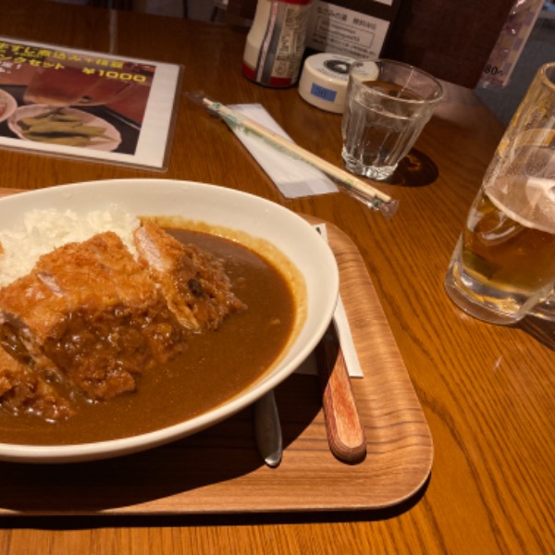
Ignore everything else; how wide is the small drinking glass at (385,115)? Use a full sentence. The width across the small drinking glass at (385,115) works out to 0.064 metres.
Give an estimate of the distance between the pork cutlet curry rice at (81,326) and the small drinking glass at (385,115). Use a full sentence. In the real scene, the pork cutlet curry rice at (81,326) and the small drinking glass at (385,115) are separated by 0.313 metres, point to point.
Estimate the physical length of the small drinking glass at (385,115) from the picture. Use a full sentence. The estimated length of the small drinking glass at (385,115) is 0.095 metres.
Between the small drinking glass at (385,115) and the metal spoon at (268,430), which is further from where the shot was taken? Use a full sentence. Between the metal spoon at (268,430) and the small drinking glass at (385,115), the greater distance from the camera belongs to the small drinking glass.
